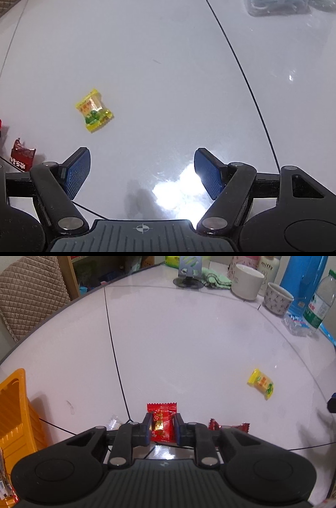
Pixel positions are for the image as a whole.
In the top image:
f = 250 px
> How much is the width of the yellow packet @ (94,110)? Answer in mm.
27 mm
> Please tell me the depth of the dark red packet @ (21,157) as seen from the camera. Answer in mm.
260 mm
> How far off is the yellow packet @ (94,110) from whoever took this picture? Answer in mm.
265 mm
